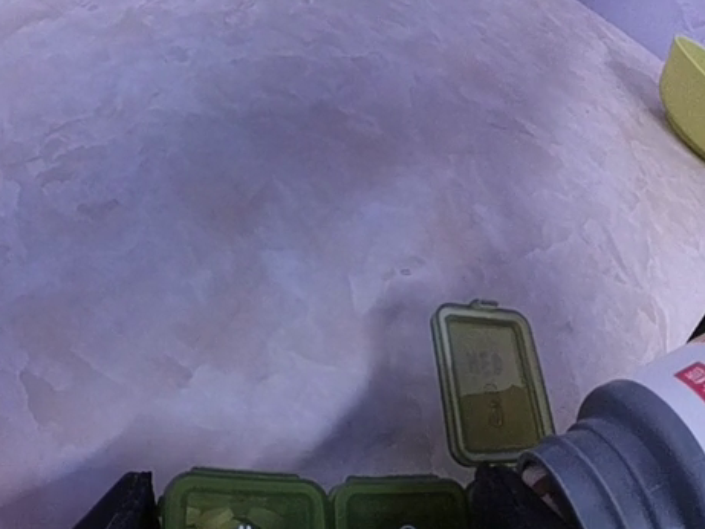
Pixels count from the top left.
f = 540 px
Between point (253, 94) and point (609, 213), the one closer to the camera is point (253, 94).
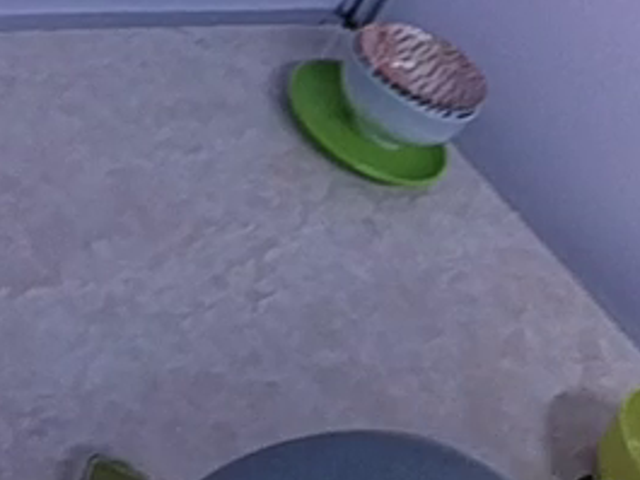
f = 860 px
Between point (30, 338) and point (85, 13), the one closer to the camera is point (30, 338).
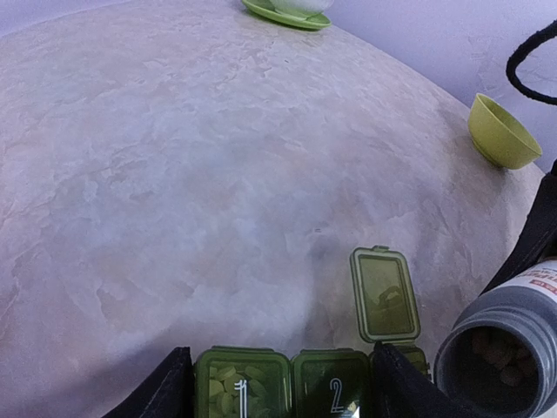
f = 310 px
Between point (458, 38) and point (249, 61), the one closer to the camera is point (249, 61).
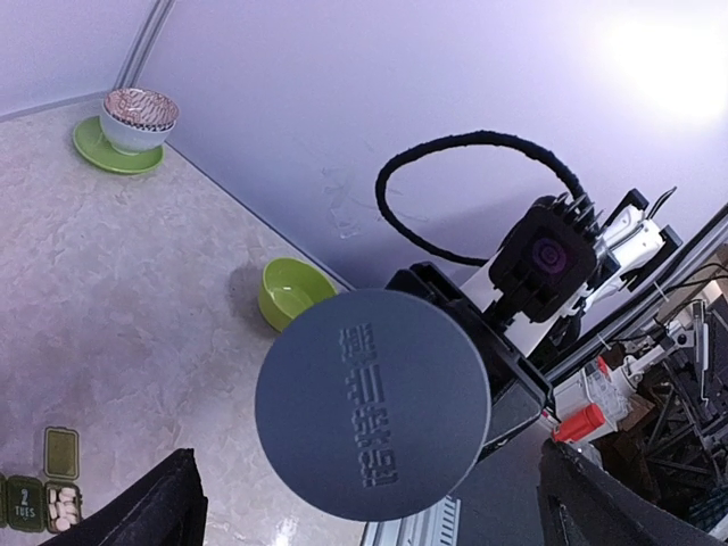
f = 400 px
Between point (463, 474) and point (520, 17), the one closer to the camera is point (463, 474).
